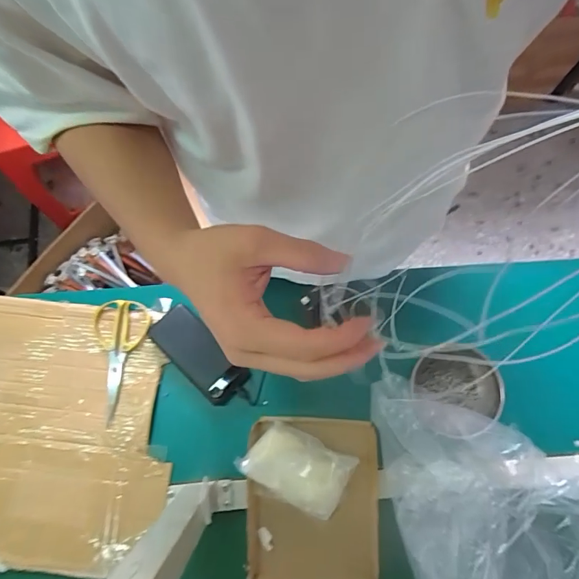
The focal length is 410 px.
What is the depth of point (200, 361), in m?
0.603
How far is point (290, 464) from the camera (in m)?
0.549
